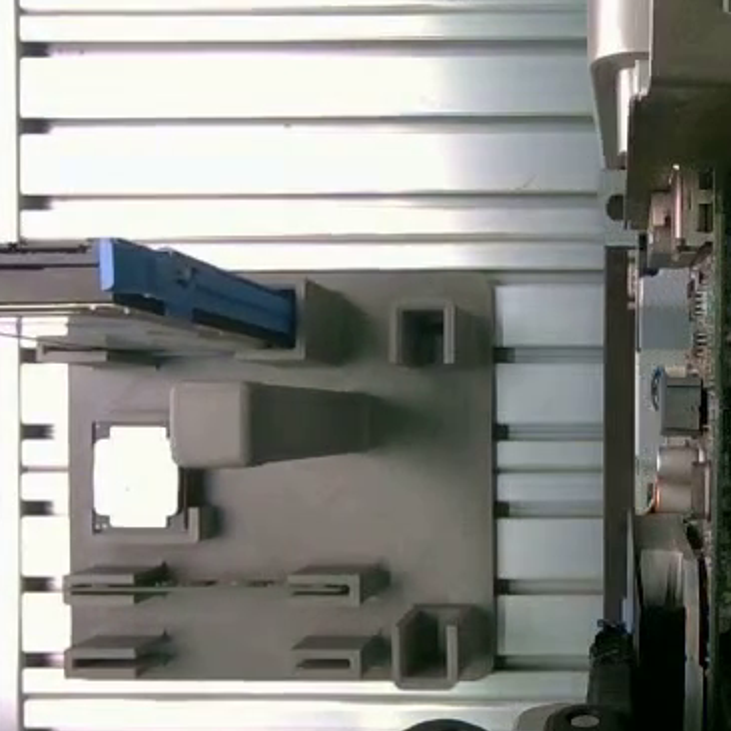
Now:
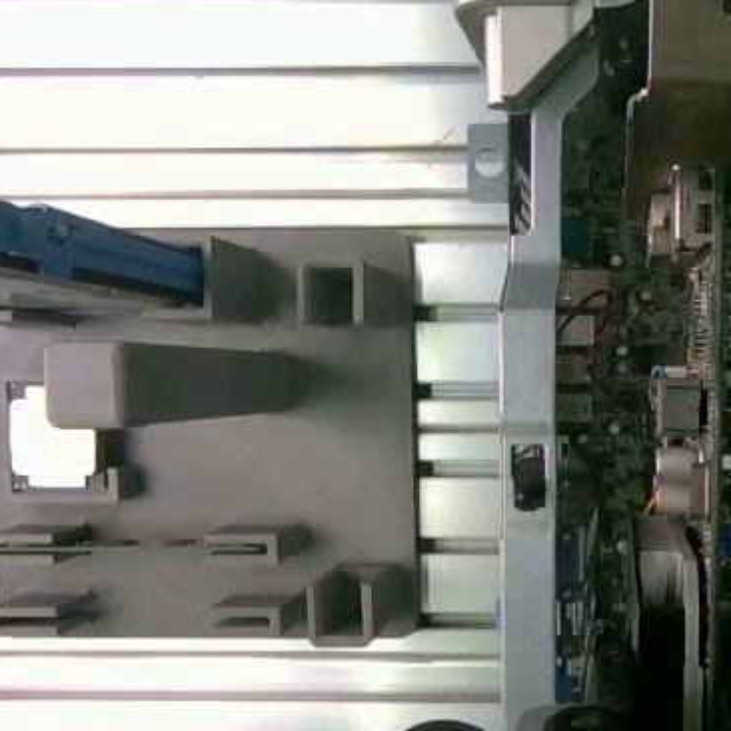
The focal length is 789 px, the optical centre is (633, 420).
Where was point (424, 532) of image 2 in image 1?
[502, 573]
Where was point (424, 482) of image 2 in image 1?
[502, 522]
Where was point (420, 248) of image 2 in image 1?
[501, 291]
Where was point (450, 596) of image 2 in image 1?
[528, 637]
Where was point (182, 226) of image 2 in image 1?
[276, 269]
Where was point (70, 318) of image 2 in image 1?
[156, 359]
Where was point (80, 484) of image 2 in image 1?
[161, 524]
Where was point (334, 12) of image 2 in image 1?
[421, 64]
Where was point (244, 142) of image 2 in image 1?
[330, 188]
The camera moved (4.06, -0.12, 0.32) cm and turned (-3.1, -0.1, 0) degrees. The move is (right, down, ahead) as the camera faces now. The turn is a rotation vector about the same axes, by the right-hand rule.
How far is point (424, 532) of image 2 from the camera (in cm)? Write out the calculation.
Same point in image 1: (502, 573)
Lens distortion: small
Corrected for the turn = (502, 573) rotated by (3.1, 0.1, 0) degrees = (505, 529)
Disparity in x = 505 - 424 = 81 px
Pixels from centre = 505 - 633 = -128 px
Depth = (focal length × move right - pixels from centre × move ahead) / disparity = (789 × 4.06 - (-128) × 0.32) / 81 = (3203.34 - (-40.96)) / 81 = 3244.3 / 81 = 40.1 cm
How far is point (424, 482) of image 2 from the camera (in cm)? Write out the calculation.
Same point in image 1: (502, 522)
Lens distortion: small
Corrected for the turn = (502, 522) rotated by (3.1, 0.1, 0) degrees = (504, 479)
Disparity in x = 504 - 424 = 80 px
Pixels from centre = 504 - 633 = -129 px
Depth = (focal length × move right - pixels from centre × move ahead) / disparity = (789 × 4.06 - (-129) × 0.32) / 80 = (3203.34 - (-41.28)) / 80 = 3244.62 / 80 = 40.6 cm
